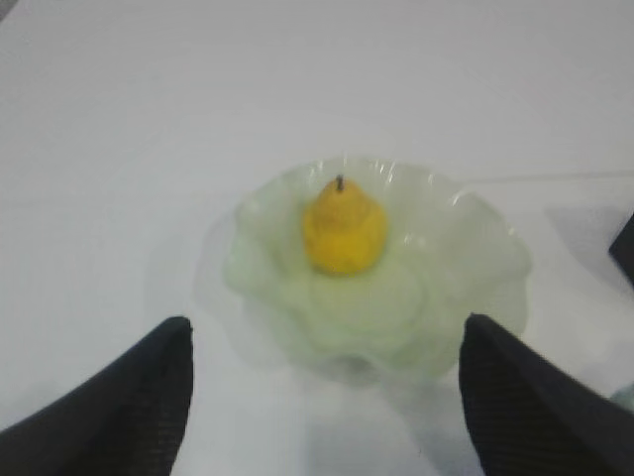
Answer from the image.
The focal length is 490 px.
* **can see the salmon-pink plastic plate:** no
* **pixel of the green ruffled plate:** column 435, row 269
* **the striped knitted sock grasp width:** not found
